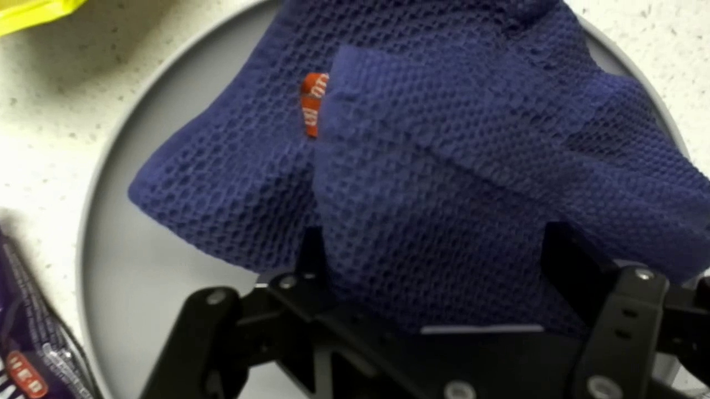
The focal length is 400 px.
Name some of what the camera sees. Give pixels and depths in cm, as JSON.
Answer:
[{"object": "purple packet", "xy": [35, 332], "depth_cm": 17.2}]

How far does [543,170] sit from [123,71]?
0.547ft

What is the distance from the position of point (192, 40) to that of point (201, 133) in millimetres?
34

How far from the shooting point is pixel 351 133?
12.7 cm

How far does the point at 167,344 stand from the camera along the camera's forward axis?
8.9 centimetres

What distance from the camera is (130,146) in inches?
6.18

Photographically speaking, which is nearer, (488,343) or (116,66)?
(488,343)

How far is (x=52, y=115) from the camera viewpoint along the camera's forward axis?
166mm

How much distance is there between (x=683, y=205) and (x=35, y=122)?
0.827 feet

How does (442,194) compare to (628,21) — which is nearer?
(442,194)

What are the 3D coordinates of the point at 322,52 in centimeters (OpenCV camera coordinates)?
(-1.3, -5.2, 14.8)

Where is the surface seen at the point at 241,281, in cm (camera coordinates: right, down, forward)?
(-5.2, 3.9, 18.0)

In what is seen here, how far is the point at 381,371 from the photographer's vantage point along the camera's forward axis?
0.252 feet

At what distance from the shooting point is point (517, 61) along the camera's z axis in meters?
0.15

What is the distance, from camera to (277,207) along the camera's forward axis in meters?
0.15

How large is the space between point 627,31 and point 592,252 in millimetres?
107

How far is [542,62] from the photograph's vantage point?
0.15 metres
